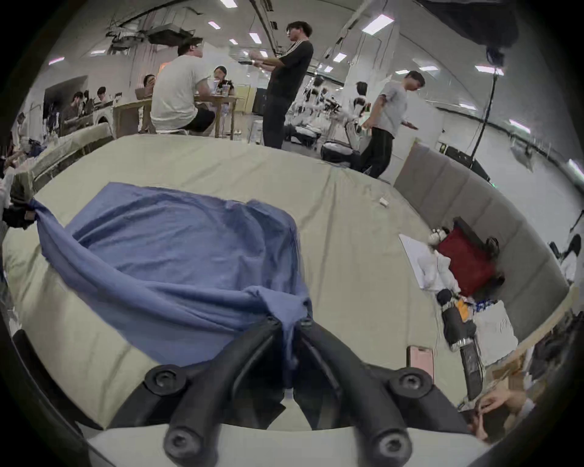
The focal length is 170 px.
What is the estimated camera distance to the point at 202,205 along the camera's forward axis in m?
0.364

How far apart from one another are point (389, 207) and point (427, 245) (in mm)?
236

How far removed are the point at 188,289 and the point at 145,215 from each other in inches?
9.61

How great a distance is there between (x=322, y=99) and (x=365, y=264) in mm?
3558

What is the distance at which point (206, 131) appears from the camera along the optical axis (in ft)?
4.492

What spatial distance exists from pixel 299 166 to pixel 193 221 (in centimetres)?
56.0

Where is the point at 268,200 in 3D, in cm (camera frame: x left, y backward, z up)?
(6.4, -46.3, 9.0)

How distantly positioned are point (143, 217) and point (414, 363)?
619mm

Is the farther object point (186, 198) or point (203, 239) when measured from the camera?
point (186, 198)

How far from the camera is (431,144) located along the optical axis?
2.137 metres

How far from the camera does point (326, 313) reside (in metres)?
0.260

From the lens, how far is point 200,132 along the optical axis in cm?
132.1

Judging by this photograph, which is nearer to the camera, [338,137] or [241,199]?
[241,199]

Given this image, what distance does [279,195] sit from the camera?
50.2cm

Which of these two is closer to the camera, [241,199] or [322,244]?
[322,244]

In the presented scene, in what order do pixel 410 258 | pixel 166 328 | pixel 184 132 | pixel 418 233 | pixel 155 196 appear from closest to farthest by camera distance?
pixel 166 328
pixel 155 196
pixel 410 258
pixel 418 233
pixel 184 132

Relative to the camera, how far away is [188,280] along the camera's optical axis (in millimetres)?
227

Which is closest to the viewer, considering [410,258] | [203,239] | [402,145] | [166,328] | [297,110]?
[166,328]

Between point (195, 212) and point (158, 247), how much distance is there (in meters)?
0.118

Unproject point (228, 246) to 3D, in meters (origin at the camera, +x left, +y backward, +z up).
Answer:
(0.114, -0.297, -0.023)

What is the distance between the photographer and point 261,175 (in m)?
0.574

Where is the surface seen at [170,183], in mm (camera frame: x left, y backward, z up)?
(357, -416, 149)

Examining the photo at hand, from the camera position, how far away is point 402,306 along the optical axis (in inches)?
12.00
